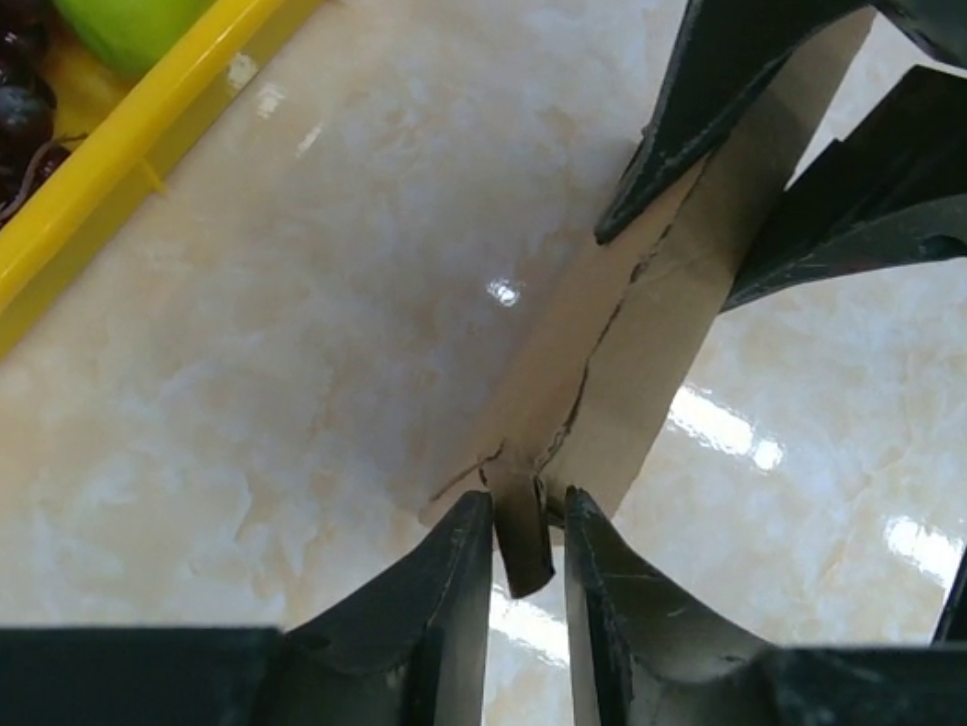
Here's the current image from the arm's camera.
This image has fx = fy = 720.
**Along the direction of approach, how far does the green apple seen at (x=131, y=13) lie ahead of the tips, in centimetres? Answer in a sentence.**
The forward offset of the green apple seen at (x=131, y=13) from the gripper's fingertips along the gripper's pointing direction is 18 centimetres.

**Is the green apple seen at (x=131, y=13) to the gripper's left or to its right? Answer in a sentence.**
From the hand's current position, the green apple seen at (x=131, y=13) is to the left.

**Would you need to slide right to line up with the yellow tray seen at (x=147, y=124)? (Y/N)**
N.

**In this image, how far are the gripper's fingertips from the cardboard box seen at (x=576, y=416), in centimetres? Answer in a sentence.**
The separation between the fingertips and the cardboard box seen at (x=576, y=416) measures 2 centimetres.

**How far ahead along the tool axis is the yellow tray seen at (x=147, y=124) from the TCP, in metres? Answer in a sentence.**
In the gripper's forward direction, the gap from the tips to the yellow tray seen at (x=147, y=124) measures 0.14 metres.

